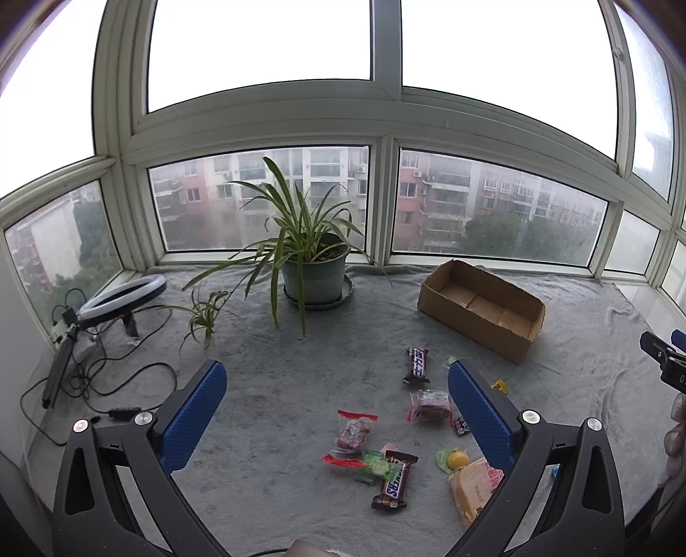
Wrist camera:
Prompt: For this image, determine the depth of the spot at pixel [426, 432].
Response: ~31.0 cm

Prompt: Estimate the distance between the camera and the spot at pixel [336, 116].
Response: ~46.4 cm

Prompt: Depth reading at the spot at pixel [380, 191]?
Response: ~57.3 cm

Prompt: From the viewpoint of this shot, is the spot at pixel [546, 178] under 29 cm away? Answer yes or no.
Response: no

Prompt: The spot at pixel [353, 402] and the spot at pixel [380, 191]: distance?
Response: ~44.8 cm

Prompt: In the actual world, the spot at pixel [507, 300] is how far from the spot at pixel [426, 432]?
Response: ~38.3 cm

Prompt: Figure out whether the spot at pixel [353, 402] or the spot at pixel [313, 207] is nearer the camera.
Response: the spot at pixel [353, 402]

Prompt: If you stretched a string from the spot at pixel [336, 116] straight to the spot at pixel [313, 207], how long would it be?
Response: ~24.3 cm

